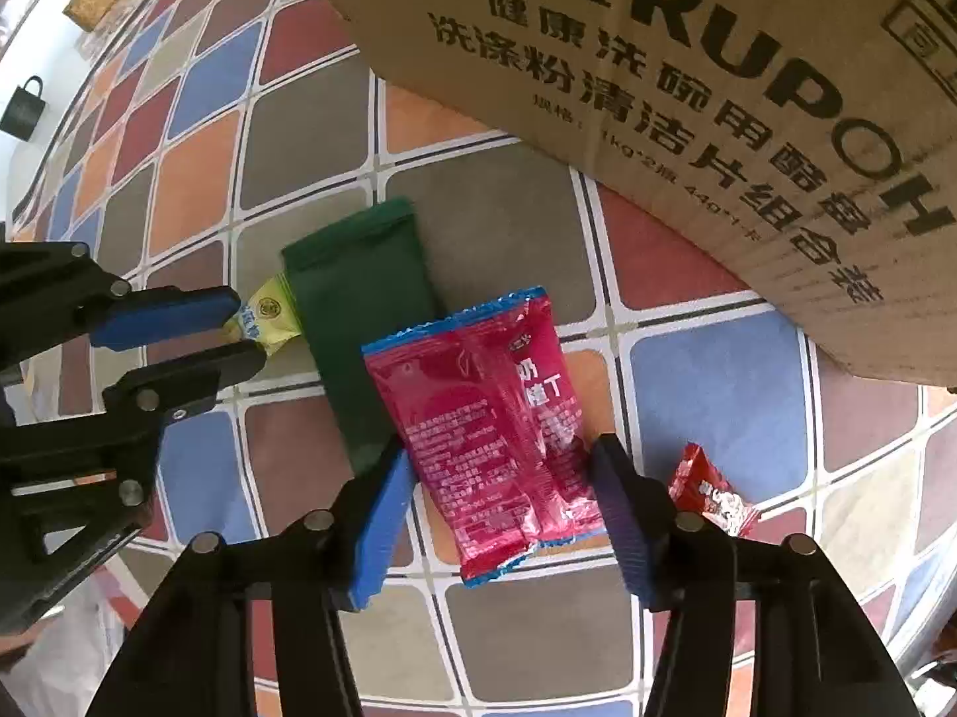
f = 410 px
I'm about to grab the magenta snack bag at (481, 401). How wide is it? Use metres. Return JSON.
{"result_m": 0.050}
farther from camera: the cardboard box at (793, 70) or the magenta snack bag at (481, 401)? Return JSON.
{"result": "magenta snack bag"}
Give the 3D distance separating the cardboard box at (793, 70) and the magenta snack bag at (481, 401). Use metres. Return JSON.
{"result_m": 0.100}
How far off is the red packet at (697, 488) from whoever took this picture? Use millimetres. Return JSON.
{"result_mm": 109}
